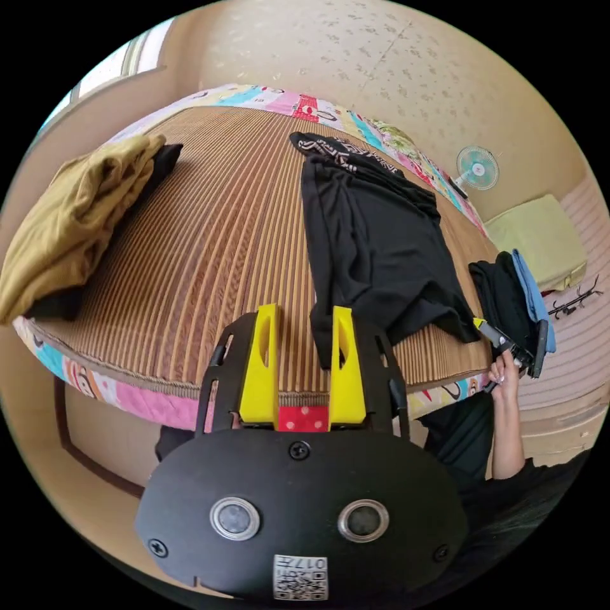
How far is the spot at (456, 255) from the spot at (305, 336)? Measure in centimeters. I'd say 60 cm.
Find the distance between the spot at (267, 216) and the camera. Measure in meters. It's roughly 0.24 m from the lens.
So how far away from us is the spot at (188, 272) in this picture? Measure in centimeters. About 18 cm.
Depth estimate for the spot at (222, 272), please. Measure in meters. 0.19 m or so.
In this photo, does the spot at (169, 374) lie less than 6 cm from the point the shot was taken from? no
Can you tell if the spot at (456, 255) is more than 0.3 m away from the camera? yes
